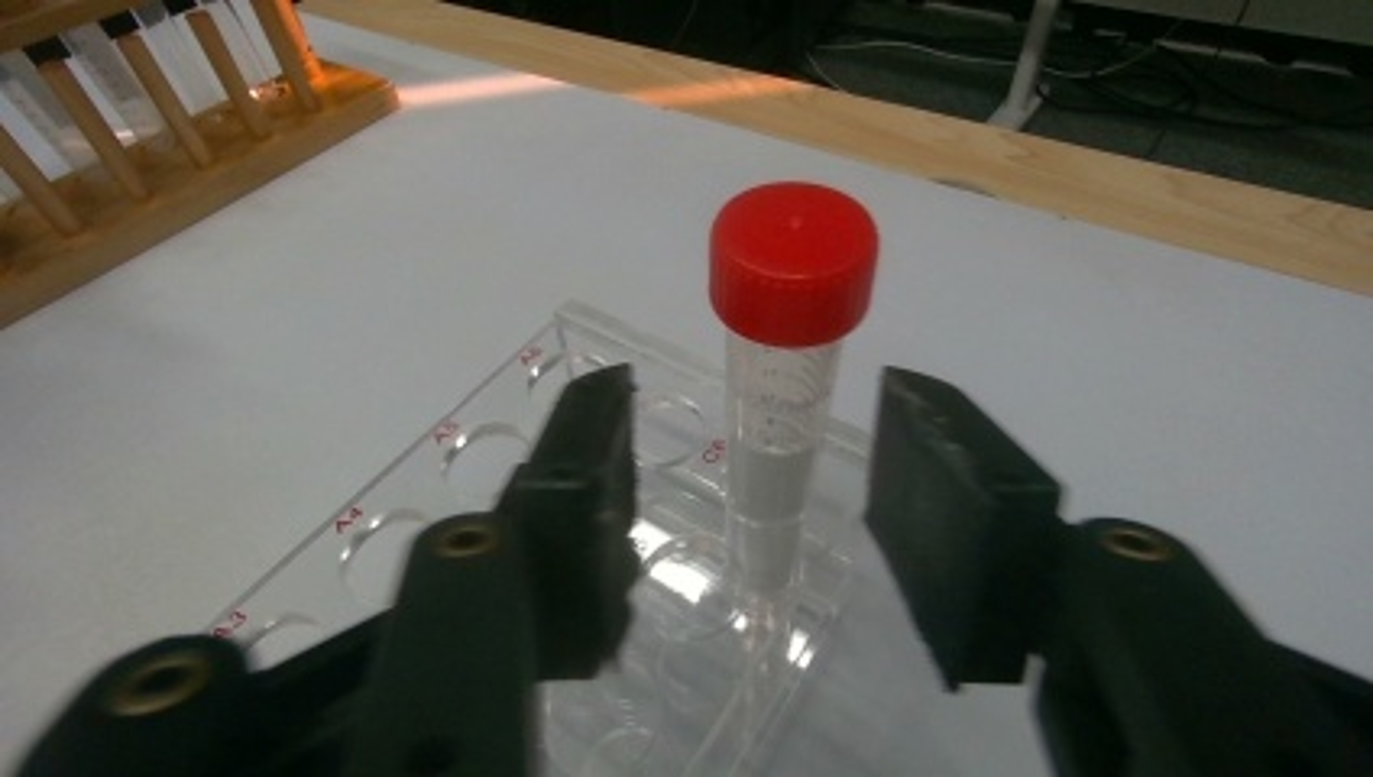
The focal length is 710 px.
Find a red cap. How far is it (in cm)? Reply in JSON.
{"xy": [794, 234], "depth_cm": 8.4}
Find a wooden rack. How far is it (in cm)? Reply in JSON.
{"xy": [92, 218], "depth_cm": 30.1}
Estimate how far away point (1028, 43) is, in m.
1.397
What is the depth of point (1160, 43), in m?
1.637
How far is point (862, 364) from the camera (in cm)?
23.9
